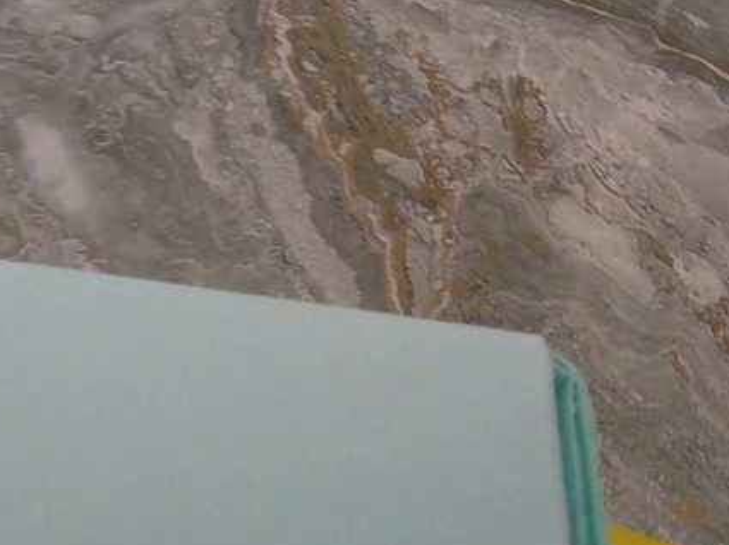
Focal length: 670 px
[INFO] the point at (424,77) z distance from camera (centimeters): 20
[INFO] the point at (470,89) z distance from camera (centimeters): 20
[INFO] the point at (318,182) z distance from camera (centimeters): 19
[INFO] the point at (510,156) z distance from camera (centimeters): 20
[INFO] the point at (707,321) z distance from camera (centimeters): 19
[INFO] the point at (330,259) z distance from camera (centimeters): 19
